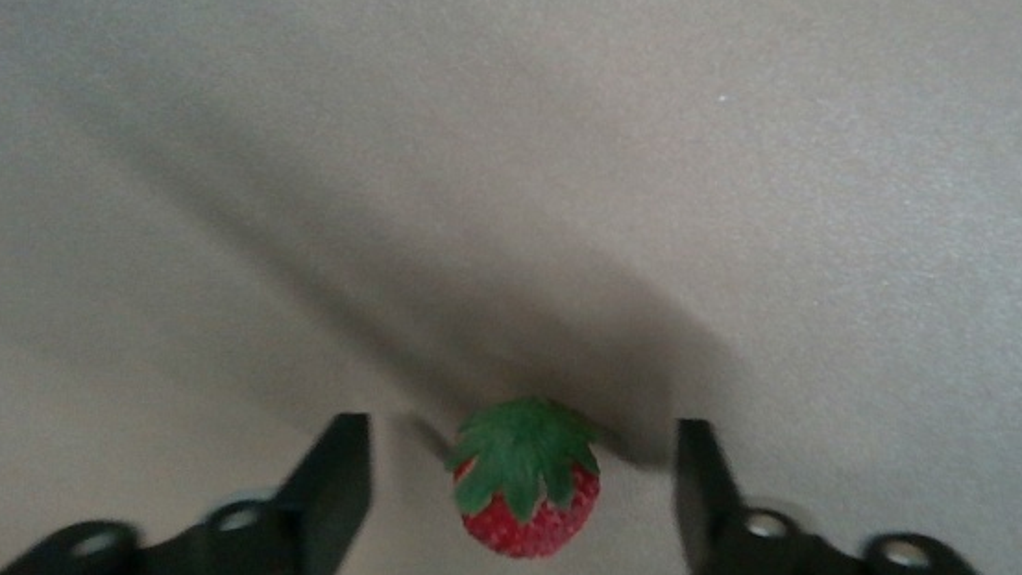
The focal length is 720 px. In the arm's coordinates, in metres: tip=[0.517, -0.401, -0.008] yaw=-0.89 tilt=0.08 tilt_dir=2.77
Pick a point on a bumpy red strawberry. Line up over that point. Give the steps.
Bumpy red strawberry: pixel (523, 477)
Spot straight below the gripper: (522, 474)
Gap right in the picture ≈ 0.003 m
Gap up in the picture ≈ 0.010 m
Picture right, in the arm's axes = (cos(yaw), sin(yaw)) = (cos(-0.89), sin(-0.89)) = (0.629, -0.777)
Picture up, in the arm's axes = (-sin(yaw), cos(yaw)) = (0.777, 0.629)
Move = gap right * picture right + gap up * picture up = 0.003 * (0.629, -0.777) + 0.010 * (0.777, 0.629) = (0.010, 0.004) m
Goal = tip + move = (0.517, -0.401) + (0.010, 0.004) = (0.527, -0.397) m
Length of the move = sqrt(0.010^2 + 0.004^2) = 0.011 m
Lined up before the move (within 0.02 m)? 0.011 < 0.02, so yes
